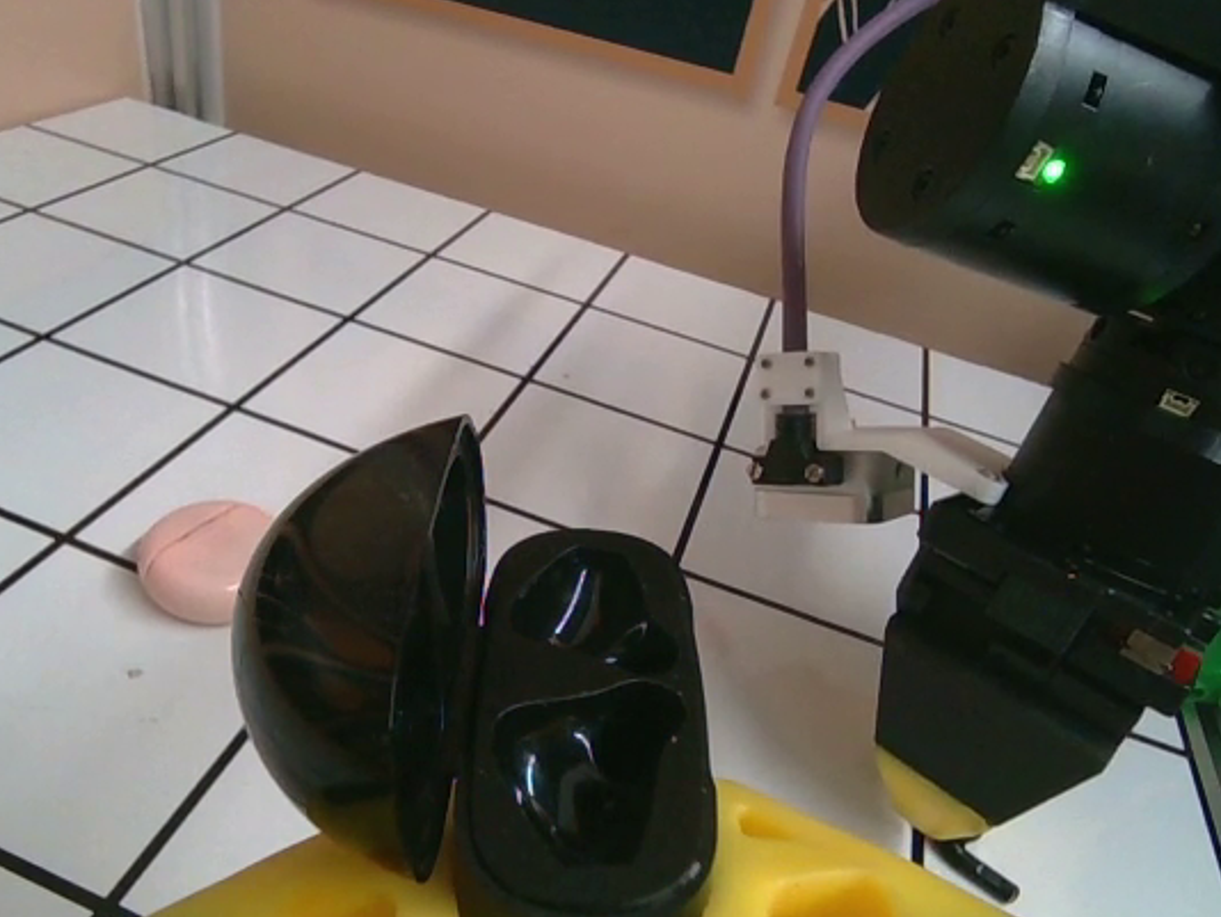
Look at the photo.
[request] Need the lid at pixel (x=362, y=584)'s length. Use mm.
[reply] 33 mm, roughly.
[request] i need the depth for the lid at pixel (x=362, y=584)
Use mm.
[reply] The lid at pixel (x=362, y=584) sits about 69 mm away.
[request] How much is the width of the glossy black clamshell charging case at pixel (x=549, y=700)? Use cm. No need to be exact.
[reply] Best guess: 4 cm.
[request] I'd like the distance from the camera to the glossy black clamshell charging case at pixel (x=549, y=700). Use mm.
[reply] It's roughly 76 mm from the lens.
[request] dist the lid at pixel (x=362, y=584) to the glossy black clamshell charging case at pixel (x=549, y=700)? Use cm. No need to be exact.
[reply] roughly 2 cm
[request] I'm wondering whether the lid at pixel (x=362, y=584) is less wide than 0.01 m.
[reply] Nope
